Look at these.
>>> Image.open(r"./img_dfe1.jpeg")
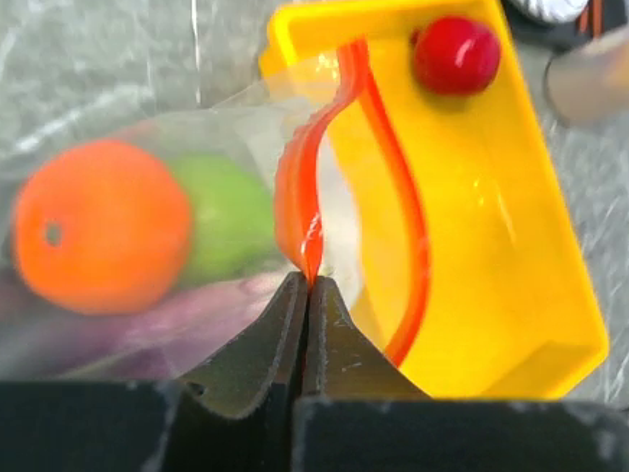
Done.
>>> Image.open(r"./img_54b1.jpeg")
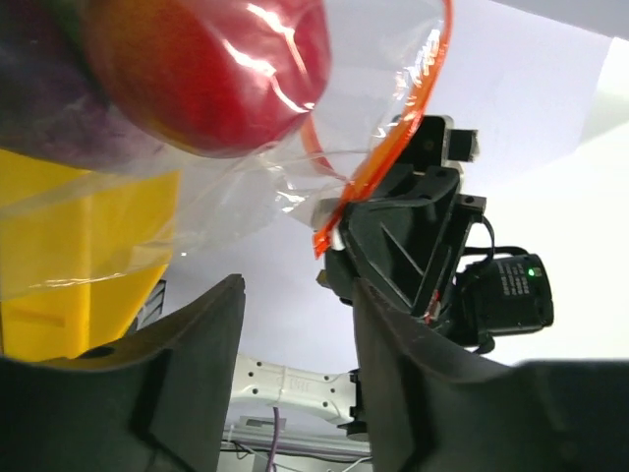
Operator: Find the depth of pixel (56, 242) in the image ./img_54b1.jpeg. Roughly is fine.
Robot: I'd say 245 mm.
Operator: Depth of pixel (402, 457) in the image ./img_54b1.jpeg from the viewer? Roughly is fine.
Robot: About 72 mm from the camera.
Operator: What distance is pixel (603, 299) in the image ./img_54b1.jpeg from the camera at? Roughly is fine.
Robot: About 953 mm.
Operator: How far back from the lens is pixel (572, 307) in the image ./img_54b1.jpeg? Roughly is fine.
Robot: Depth: 938 mm.
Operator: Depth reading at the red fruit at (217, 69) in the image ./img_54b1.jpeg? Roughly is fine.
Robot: I'd say 94 mm.
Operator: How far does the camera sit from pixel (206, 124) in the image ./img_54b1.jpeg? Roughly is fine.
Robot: Close to 103 mm.
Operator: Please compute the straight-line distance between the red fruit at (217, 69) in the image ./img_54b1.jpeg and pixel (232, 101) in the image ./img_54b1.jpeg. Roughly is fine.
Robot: Looks like 8 mm.
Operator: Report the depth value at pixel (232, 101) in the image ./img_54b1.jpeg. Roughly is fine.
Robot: 100 mm, roughly.
